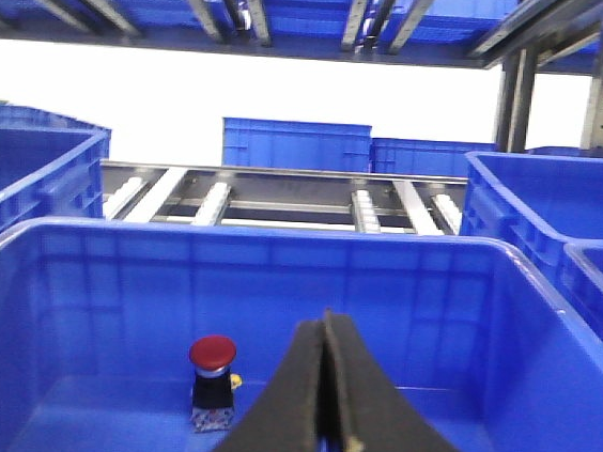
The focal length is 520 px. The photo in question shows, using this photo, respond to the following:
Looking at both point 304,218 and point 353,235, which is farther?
point 304,218

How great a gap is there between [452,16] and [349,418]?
1317 mm

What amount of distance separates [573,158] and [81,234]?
613 millimetres

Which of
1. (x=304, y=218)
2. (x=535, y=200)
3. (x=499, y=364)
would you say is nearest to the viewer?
(x=499, y=364)

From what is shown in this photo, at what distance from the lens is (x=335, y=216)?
3.255 feet

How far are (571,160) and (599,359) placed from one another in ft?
1.541

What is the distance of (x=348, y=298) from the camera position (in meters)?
0.463

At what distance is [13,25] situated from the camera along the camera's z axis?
149.8 centimetres

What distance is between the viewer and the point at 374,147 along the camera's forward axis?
143.0 cm

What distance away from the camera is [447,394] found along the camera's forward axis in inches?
19.14

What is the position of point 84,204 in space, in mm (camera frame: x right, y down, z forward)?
(-269, -27, 666)

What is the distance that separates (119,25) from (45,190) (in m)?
0.995

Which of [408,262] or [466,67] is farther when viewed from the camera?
[466,67]

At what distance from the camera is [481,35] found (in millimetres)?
1363

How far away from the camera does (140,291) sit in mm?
470

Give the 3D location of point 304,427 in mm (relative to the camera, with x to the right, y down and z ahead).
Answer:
(0, 28, 74)

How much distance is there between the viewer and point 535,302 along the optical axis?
37.4cm

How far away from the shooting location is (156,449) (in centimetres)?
43.0

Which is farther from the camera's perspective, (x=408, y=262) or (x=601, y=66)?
(x=601, y=66)

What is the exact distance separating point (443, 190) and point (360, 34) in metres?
0.640

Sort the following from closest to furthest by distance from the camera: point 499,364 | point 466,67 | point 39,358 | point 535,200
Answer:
point 499,364 < point 39,358 < point 535,200 < point 466,67

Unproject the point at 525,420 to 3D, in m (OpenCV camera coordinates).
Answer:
(0.162, 0.140, 0.379)

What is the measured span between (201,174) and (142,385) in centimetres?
55.6
